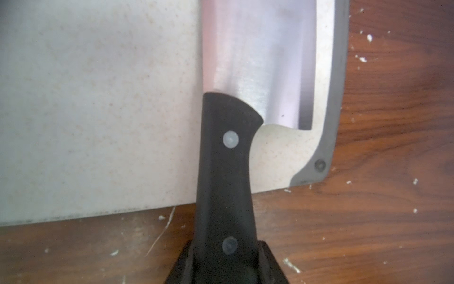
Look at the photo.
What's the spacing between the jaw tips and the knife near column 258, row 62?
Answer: 101 mm, roughly.
